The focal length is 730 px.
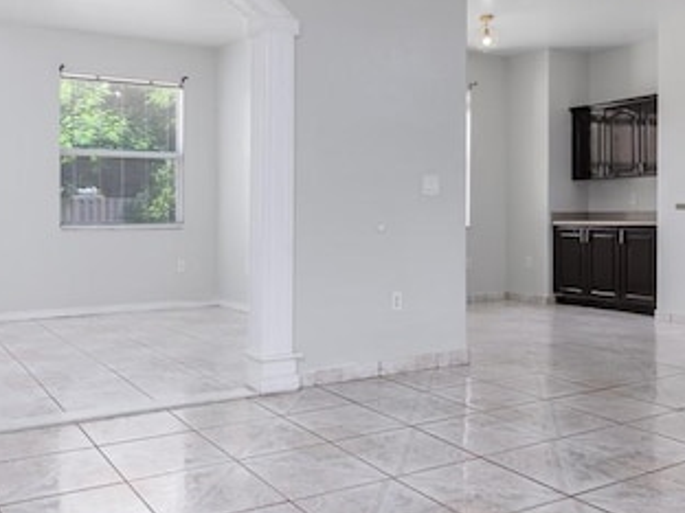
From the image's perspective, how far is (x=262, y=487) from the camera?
2689mm

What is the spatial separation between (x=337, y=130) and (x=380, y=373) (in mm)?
1488

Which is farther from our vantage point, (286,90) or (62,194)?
(62,194)

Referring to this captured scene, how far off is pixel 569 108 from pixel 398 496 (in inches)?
260

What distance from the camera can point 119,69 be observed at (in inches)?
285

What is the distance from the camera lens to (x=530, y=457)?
309cm

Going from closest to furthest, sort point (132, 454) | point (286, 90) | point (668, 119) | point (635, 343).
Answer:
point (132, 454) → point (286, 90) → point (635, 343) → point (668, 119)

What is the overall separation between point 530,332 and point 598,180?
2739 millimetres

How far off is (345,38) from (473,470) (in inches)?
100

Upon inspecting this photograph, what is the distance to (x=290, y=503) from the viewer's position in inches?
100

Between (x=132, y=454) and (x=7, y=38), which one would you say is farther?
(x=7, y=38)

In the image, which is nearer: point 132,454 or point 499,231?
point 132,454

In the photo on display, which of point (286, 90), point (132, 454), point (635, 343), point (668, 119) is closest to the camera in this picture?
point (132, 454)

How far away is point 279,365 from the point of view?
405cm

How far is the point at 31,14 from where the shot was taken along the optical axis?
6341 mm

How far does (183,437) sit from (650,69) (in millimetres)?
6524

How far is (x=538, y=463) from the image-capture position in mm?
3015

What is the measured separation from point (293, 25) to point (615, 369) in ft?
9.74

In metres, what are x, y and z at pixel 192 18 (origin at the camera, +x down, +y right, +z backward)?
(-2.19, -1.39, -6.58)

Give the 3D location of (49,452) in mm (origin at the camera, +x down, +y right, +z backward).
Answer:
(826, -1238, -3027)

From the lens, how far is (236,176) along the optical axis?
762 centimetres

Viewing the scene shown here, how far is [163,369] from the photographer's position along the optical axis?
4609mm

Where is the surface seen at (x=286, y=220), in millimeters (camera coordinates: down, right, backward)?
(-202, -318, -4034)
